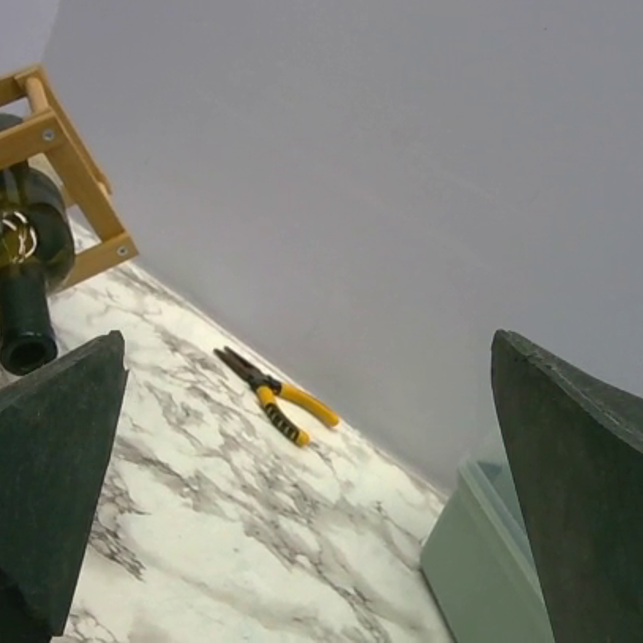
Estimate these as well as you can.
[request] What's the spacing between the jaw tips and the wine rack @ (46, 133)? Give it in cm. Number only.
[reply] 33.0
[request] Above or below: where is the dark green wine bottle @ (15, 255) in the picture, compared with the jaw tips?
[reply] above
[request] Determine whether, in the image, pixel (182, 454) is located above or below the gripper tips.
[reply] below
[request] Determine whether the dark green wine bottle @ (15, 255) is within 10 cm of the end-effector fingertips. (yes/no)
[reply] no
